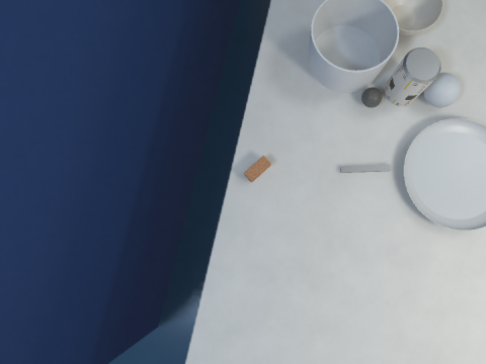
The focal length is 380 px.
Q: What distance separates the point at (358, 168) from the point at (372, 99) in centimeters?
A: 13 cm
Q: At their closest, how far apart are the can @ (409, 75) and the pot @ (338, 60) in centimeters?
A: 2 cm
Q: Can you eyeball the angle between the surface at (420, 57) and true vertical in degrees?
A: 90°
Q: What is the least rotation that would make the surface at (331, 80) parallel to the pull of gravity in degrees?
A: 3°
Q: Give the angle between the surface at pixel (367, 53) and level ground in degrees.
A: 0°
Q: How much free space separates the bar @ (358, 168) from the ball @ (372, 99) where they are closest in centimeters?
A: 11 cm
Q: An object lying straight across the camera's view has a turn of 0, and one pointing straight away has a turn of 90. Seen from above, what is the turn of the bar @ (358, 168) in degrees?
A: 1°
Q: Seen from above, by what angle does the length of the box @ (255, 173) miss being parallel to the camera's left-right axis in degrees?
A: 42°
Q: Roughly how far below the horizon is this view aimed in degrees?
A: 80°
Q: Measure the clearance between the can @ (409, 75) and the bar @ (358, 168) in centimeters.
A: 12 cm
